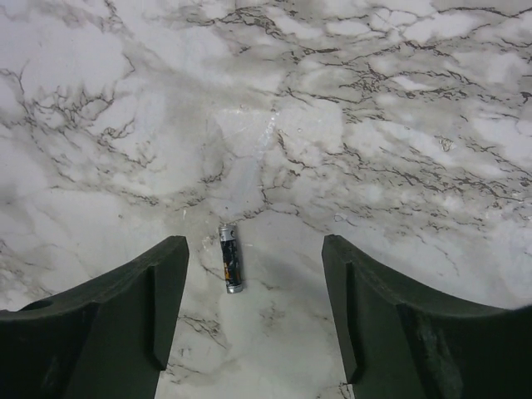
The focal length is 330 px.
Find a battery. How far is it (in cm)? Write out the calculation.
Location: (228, 230)
Endpoints: (226, 225), (235, 292)
Span in pixels = sqrt((235 - 226)**2 + (292 - 225)**2) = 68 px
Physical span ~ 4.3 cm
Depth = focal length * physical span / span in pixels = 330 * 4.3 / 68 = 20.9 cm
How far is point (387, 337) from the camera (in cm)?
7.2
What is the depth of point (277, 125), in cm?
20.0
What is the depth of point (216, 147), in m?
0.21
